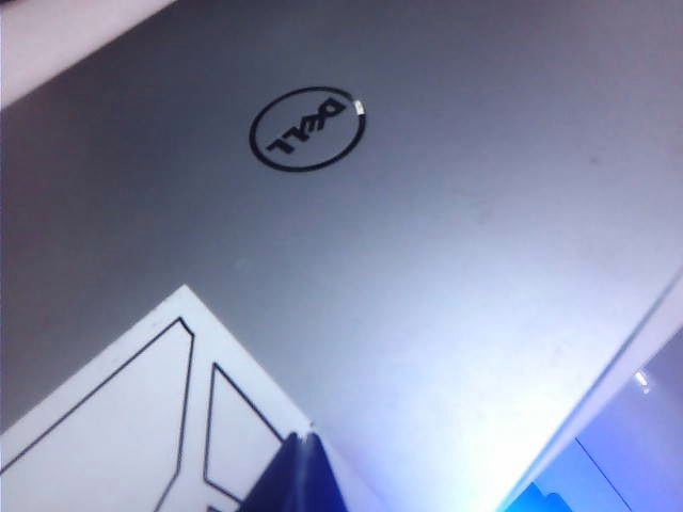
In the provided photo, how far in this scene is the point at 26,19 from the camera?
218mm

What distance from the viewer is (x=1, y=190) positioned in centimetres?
16.7

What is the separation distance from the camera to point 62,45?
8.55 inches

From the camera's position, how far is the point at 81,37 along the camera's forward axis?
0.718ft

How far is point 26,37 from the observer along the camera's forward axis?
0.709 feet

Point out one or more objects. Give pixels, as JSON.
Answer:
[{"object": "round logo", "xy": [307, 128]}, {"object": "white sticker", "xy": [128, 428]}]
